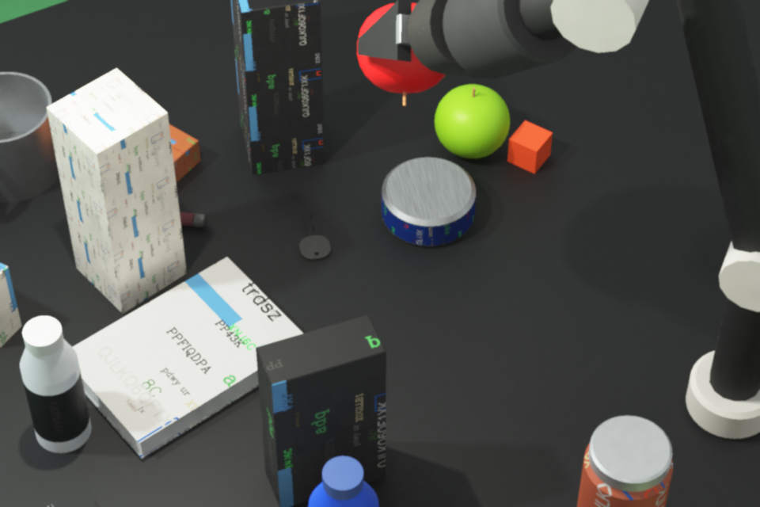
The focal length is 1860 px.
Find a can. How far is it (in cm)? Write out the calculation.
Location: (428, 201)
Edge pixels: (381, 202), (475, 202)
Size in the image = 475 − 381 = 94 px
Actual size ≈ 8.4 cm
Depth = focal length × actual size ÷ size in the image = 1860 × 8.4 ÷ 94 = 166.2 cm
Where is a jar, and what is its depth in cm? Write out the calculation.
Location: (626, 465)
Edge pixels: (583, 461), (672, 461)
Size in the image = 672 − 583 = 89 px
Actual size ≈ 6.6 cm
Depth = focal length × actual size ÷ size in the image = 1860 × 6.6 ÷ 89 = 137.9 cm
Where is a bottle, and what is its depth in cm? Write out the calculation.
Location: (54, 386)
Edge pixels: (25, 390), (82, 378)
Size in the image = √((82 − 25)² + (390 − 378)²) = 58 px
Actual size ≈ 4.5 cm
Depth = focal length × actual size ÷ size in the image = 1860 × 4.5 ÷ 58 = 144.3 cm
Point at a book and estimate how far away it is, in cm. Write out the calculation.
Location: (180, 356)
Edge pixels: (98, 408), (270, 301)
Size in the image = √((270 − 98)² + (408 − 301)²) = 203 px
Actual size ≈ 17.4 cm
Depth = focal length × actual size ÷ size in the image = 1860 × 17.4 ÷ 203 = 159.4 cm
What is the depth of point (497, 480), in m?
1.51
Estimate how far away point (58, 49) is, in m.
1.85
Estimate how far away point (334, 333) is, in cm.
140.2
